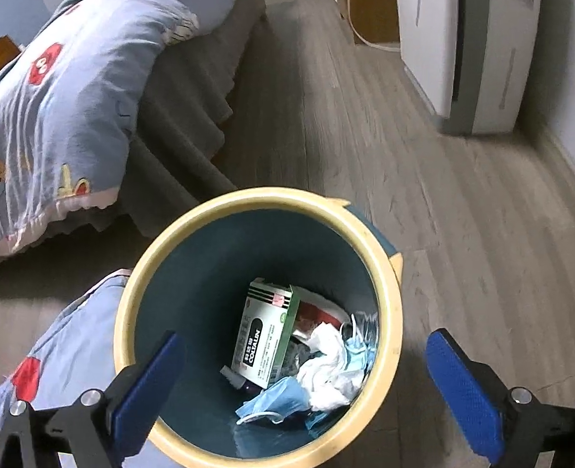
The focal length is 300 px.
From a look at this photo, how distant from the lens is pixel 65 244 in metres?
0.771

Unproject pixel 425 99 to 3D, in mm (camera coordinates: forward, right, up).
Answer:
(700, 369, 374)

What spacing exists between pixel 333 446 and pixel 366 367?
0.183 m

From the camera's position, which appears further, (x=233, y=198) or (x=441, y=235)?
(x=441, y=235)

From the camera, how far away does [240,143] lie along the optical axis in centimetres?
80.3

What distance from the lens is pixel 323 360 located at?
347 millimetres

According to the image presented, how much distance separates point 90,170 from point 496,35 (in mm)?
733

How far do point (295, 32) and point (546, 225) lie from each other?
140.3cm

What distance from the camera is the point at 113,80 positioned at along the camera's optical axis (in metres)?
0.256

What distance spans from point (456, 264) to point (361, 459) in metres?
0.365

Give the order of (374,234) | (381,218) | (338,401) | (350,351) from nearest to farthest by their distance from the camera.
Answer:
1. (374,234)
2. (338,401)
3. (350,351)
4. (381,218)

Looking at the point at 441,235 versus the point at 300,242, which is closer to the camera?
the point at 300,242

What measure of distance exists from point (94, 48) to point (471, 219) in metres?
0.669

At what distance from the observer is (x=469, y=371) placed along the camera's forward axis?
0.072 m

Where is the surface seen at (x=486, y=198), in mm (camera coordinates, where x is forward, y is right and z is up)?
(526, 412, 79)

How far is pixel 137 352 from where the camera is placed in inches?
9.75

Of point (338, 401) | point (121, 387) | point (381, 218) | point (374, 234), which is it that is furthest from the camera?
point (381, 218)

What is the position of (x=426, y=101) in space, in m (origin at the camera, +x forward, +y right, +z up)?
(0.693, 0.368, 0.365)

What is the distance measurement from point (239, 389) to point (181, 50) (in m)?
0.573

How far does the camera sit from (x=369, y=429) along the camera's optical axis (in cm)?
36.4

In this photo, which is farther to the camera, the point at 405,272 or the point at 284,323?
the point at 405,272

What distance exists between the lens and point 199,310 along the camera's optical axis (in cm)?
35.5

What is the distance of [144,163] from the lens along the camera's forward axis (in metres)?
0.399
